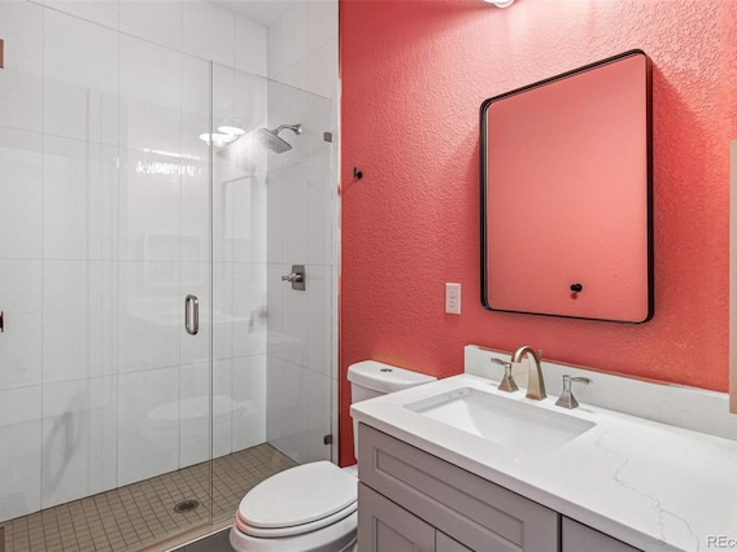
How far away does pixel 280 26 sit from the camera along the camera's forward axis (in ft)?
8.28

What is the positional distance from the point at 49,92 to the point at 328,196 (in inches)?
49.0

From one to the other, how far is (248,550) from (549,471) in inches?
36.9

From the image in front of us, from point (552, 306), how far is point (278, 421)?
4.97ft

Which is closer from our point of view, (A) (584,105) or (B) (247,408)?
(A) (584,105)

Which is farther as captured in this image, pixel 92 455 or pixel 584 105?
pixel 92 455

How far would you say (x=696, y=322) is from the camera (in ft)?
3.32

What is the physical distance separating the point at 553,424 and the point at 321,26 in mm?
2164

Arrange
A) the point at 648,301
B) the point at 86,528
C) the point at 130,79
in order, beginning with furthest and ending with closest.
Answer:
the point at 130,79 → the point at 86,528 → the point at 648,301

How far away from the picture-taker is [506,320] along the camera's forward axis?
1.41 m

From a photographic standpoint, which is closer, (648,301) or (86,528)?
(648,301)

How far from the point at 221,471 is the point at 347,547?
36.1 inches

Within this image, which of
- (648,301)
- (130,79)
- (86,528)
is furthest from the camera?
(130,79)

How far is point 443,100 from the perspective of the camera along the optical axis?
5.25ft

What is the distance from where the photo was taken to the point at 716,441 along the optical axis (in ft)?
3.04

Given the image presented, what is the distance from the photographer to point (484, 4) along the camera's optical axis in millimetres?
1460

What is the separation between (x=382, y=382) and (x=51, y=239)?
1.52 m

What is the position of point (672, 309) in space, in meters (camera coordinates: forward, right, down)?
(1.05, 0.75, 0.08)

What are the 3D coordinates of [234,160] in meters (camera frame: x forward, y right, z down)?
(2.05, -0.64, -0.55)

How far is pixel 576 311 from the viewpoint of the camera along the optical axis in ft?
3.98

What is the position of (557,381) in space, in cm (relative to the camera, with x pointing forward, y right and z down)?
(124, 55, 31)

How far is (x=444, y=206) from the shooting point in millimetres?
1600

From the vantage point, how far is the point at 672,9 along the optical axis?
104cm
